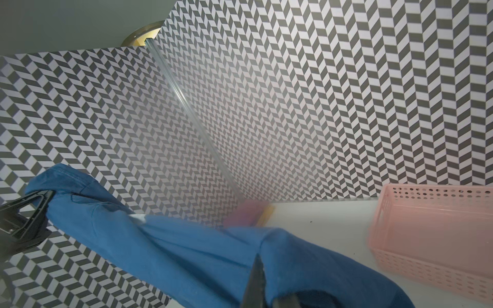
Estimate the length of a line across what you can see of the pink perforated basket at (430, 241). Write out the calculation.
True span ≈ 24.8 cm
Edge pixels: (430, 284), (433, 185)
Span in the image = √((433 − 430)² + (284 − 185)²) = 99 px
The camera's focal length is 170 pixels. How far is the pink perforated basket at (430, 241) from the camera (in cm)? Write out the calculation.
Depth = focal length × true span ÷ span in the image = 170 × 24.8 ÷ 99 = 42.6 cm
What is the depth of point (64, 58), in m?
0.55
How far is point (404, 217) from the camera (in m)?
0.51
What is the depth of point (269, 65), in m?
0.56
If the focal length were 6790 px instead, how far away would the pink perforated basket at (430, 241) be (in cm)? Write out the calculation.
Depth = focal length × true span ÷ span in the image = 6790 × 24.8 ÷ 99 = 1700.9 cm
